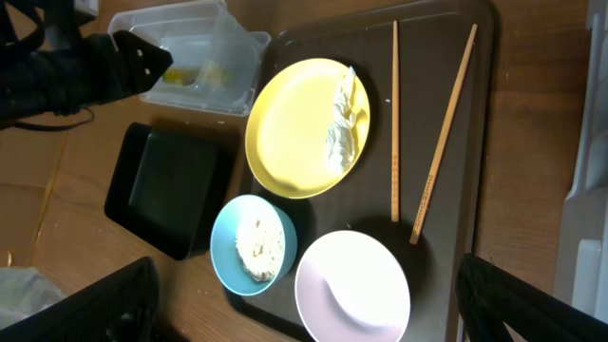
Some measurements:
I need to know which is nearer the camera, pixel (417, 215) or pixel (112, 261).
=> Pixel (417, 215).
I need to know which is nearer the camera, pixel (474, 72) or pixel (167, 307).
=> Pixel (474, 72).
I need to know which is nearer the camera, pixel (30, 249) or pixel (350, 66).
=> Pixel (350, 66).
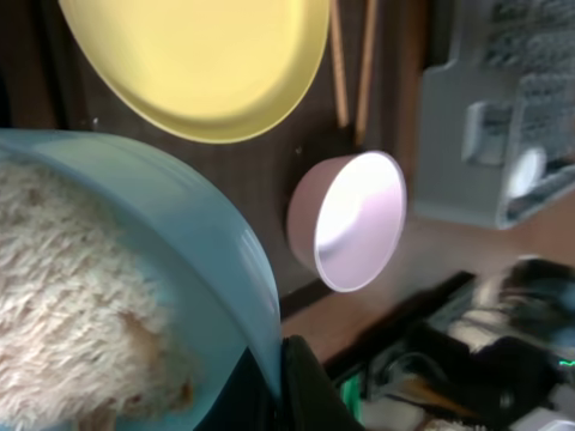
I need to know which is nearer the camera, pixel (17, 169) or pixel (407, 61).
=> Pixel (17, 169).
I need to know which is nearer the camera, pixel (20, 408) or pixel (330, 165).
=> Pixel (20, 408).
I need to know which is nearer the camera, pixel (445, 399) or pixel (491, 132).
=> Pixel (491, 132).
